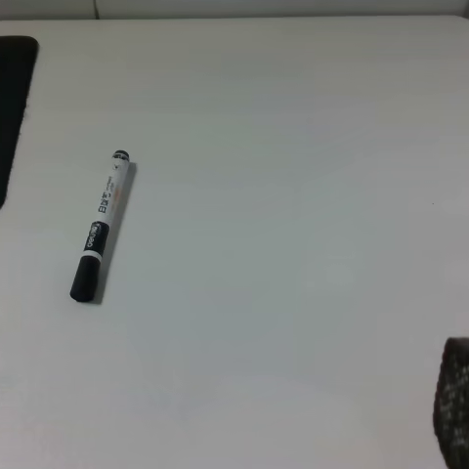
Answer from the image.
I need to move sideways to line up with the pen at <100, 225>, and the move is 7 cm left.
